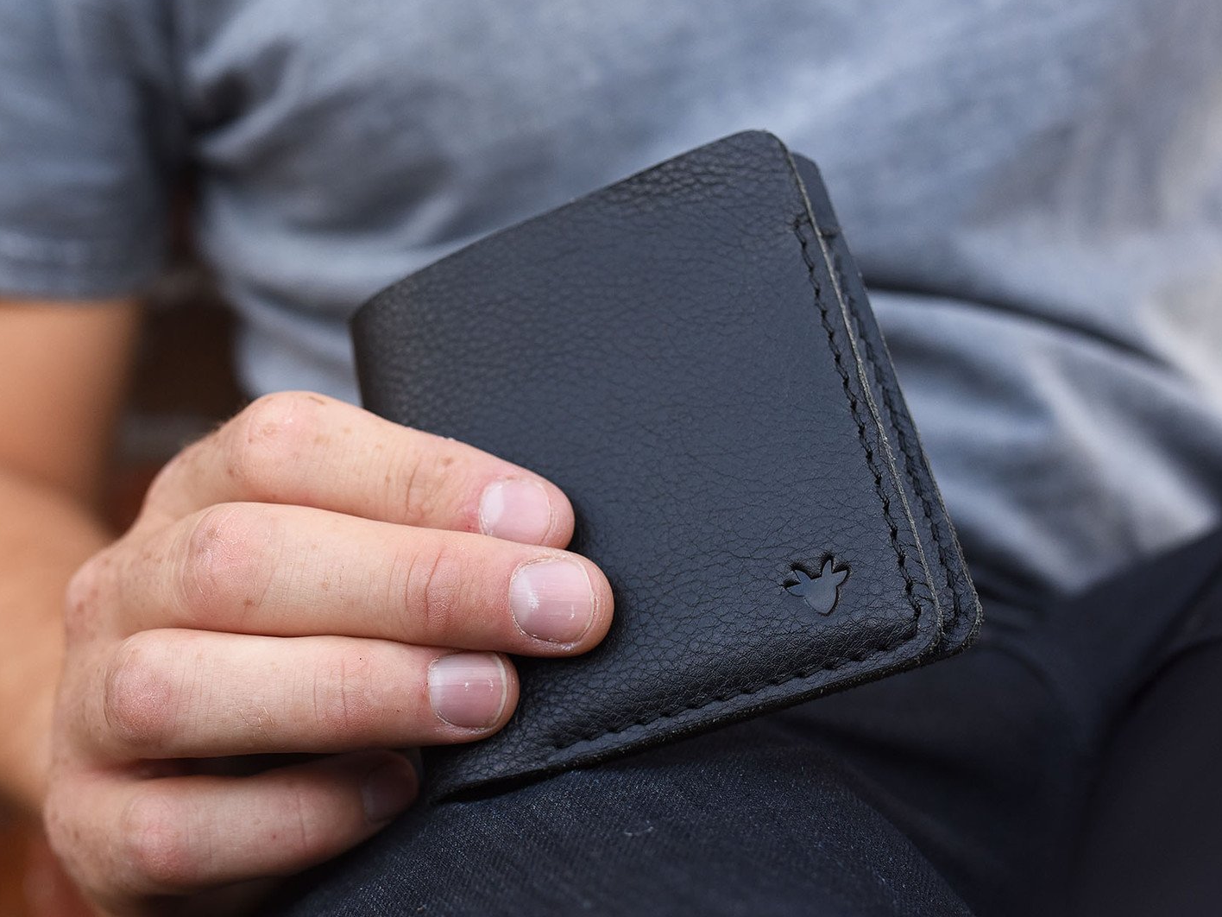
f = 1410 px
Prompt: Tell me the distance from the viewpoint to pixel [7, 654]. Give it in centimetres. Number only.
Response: 34.4

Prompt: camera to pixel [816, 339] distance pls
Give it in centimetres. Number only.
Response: 23.2

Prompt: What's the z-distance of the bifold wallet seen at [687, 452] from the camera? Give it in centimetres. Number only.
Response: 23.3

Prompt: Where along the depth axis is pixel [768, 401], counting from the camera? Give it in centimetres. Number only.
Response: 23.1

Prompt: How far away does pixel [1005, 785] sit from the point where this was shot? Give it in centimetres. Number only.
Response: 26.4

